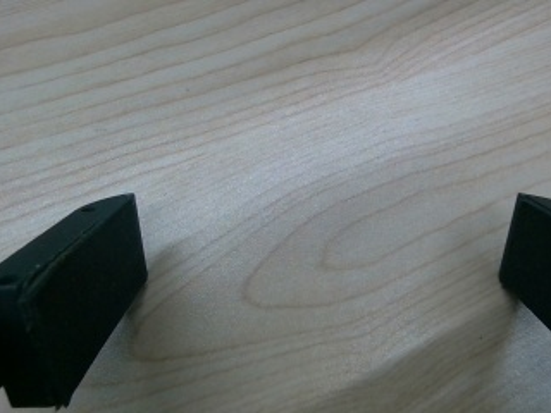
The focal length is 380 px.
In the actual world, point <531, 269> is how far from point <512, 190>? Roughly is fine.

26 millimeters.

How much distance separates the camera from point <531, 269>? Roughly is fine.

61 millimeters.

How far do you reckon point <359, 62> is from point <241, 90>? Roughly is fine.

31 millimeters.

I want to know how far point <116, 107> is from point <55, 391>. Roughly is fine.

65 millimeters.

From the camera, how far is point <55, 391>? Roughly is fine.

50 millimeters.

